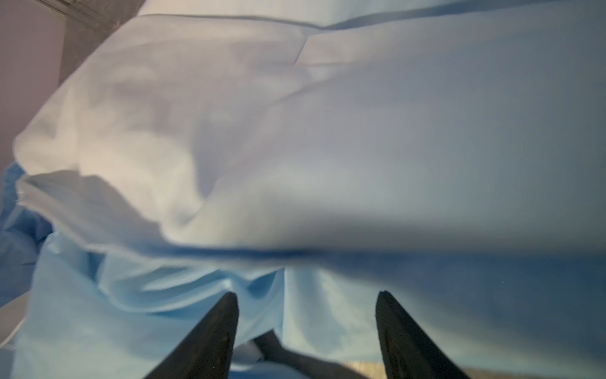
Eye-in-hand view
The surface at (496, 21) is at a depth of 0.126 m.
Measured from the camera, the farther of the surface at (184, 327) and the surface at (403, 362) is the surface at (184, 327).
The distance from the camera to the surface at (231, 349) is 0.096 m.
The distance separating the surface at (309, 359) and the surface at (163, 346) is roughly 0.112 m.
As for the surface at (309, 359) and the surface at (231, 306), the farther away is the surface at (309, 359).
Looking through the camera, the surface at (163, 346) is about 0.161 m away.
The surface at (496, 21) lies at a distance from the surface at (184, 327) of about 0.291 m.
